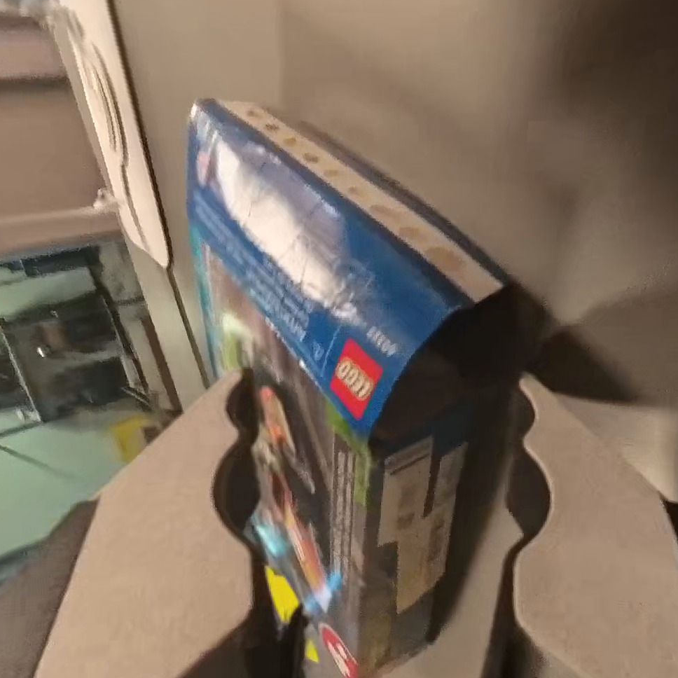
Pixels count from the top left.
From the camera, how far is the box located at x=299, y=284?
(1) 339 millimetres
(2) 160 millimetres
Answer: (2) 160 millimetres
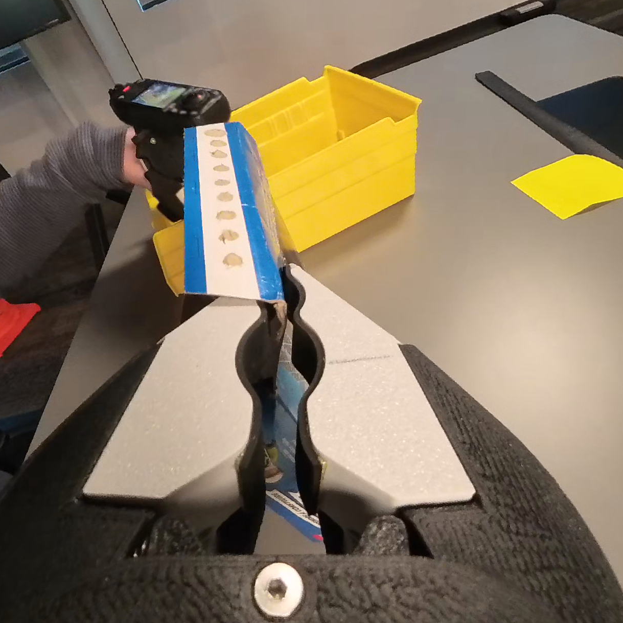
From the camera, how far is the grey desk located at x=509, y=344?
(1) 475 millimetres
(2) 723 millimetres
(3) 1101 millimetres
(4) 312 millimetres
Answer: (4) 312 millimetres
